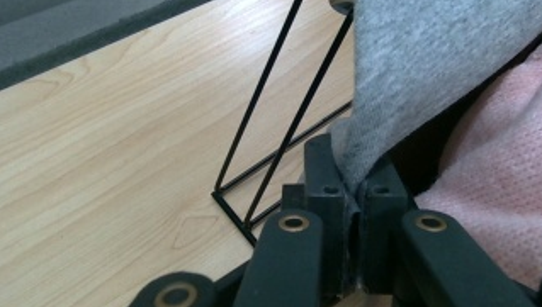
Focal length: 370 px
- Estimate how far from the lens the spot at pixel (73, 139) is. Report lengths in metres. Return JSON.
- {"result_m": 0.263}
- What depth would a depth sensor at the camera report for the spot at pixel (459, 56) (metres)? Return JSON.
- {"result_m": 0.085}
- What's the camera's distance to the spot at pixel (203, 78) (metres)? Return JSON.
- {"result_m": 0.295}
